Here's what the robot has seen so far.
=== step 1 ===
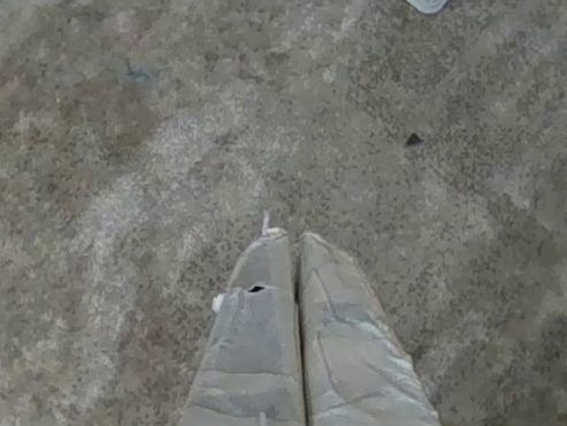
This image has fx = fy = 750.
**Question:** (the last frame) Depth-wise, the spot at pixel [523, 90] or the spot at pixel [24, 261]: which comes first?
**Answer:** spot at pixel [24, 261]

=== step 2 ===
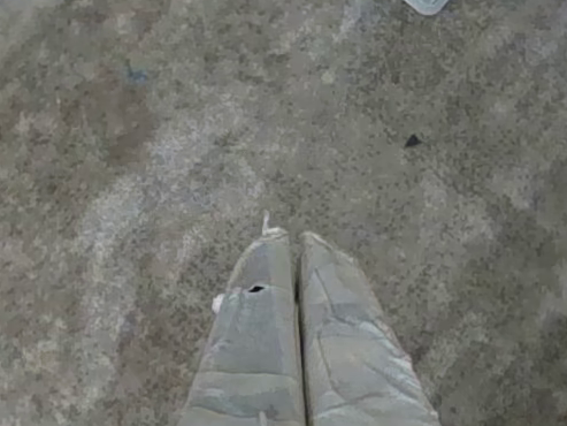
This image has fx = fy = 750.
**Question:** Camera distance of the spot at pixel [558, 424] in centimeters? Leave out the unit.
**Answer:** 61.8

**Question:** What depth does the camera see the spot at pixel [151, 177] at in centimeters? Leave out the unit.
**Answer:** 61.6

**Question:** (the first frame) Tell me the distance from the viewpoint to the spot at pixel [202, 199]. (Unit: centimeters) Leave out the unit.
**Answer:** 61.7

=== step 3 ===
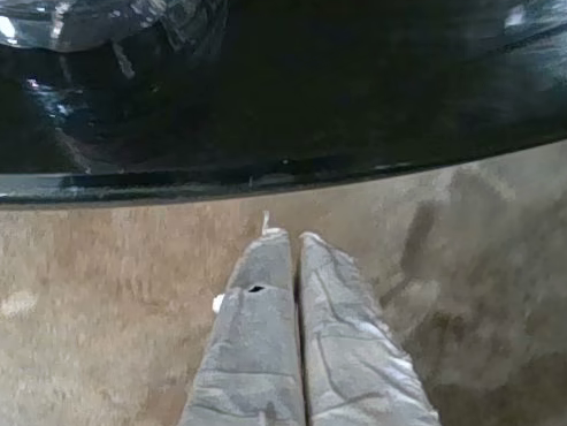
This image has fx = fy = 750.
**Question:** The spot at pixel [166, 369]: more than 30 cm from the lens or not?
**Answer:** yes

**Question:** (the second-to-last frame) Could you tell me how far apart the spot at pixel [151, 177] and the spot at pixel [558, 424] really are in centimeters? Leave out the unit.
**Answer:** 39.2

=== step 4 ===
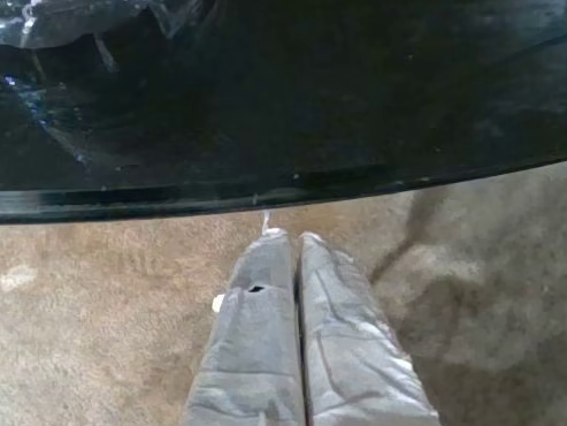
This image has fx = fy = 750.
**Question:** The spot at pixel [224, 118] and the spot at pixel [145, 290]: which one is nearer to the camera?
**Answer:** spot at pixel [224, 118]

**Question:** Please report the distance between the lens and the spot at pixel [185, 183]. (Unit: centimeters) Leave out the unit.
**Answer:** 12.6

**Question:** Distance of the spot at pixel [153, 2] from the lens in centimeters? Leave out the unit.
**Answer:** 12.4

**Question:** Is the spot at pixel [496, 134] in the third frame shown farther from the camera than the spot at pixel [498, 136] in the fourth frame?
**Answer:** yes

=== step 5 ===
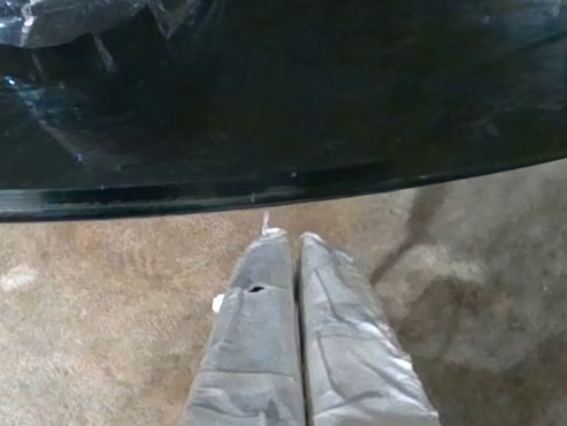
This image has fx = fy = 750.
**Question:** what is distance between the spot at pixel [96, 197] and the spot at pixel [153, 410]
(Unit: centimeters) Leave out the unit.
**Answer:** 44.9

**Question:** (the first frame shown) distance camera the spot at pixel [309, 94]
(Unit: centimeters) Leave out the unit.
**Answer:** 64.8

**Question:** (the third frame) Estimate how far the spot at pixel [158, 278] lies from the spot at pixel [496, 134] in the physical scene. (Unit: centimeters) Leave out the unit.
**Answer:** 44.1

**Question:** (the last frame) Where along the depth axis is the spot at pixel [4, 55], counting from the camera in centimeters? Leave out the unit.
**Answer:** 12.4

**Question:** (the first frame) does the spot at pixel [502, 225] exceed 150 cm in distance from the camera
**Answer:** no

